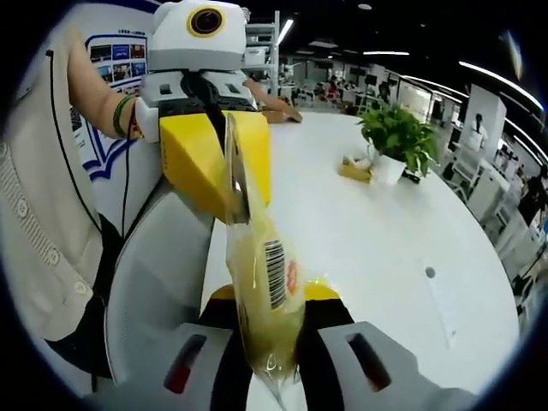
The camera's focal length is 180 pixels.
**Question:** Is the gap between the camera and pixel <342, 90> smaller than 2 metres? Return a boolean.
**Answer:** false

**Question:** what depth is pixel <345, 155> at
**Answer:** 0.86 metres

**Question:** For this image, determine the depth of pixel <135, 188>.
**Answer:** 1.50 metres

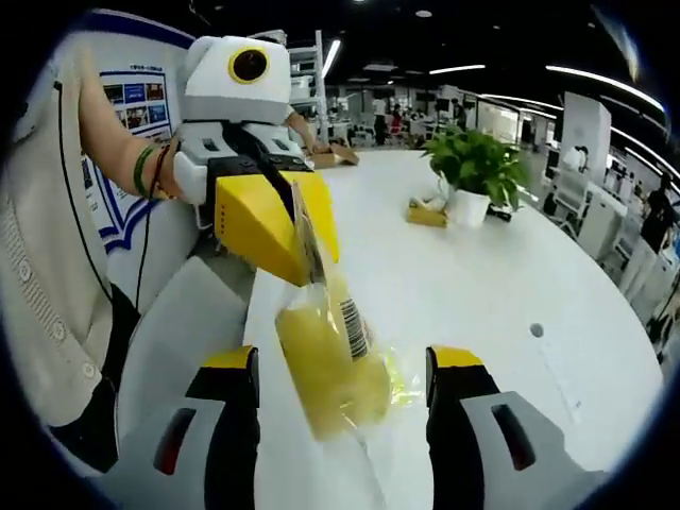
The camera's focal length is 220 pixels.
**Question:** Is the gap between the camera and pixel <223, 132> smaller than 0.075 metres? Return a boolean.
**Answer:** false

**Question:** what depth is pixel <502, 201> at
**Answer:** 0.53 metres

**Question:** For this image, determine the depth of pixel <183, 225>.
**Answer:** 1.82 metres

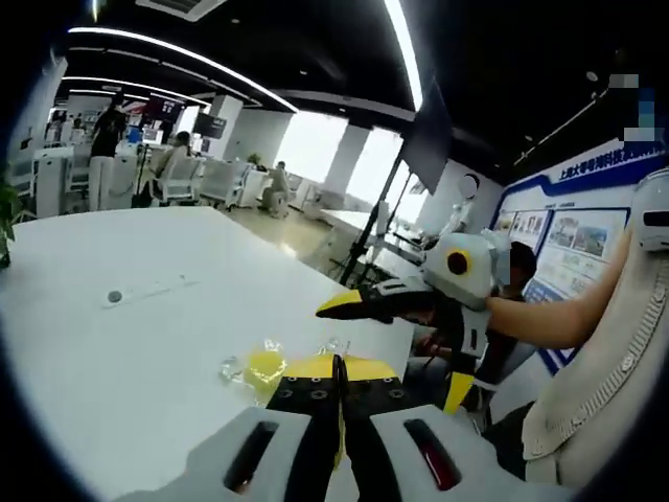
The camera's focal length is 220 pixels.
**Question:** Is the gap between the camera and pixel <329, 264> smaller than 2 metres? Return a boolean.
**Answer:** false

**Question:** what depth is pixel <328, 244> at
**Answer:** 3.66 metres

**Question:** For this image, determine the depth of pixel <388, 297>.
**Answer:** 0.22 metres

